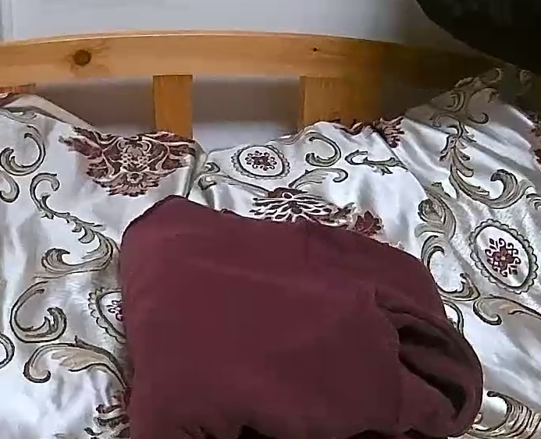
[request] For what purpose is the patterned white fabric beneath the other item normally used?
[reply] Covering a bed
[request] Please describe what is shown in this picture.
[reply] A dark red piece of fabric lies on shiny white bedding with ornate scroll and floral patterns, in front of a wooden rail with upright slats.
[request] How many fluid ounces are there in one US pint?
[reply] One US pint contains 16 US fluid ounces.
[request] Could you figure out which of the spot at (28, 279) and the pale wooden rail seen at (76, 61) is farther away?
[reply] The pale wooden rail seen at (76, 61) is further.
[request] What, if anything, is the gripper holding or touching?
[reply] No grasp is clearly visible.
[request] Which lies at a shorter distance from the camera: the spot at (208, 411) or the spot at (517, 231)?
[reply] The spot at (208, 411) is in front.
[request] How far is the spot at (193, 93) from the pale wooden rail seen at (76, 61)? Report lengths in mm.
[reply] The distance is about 150mm.
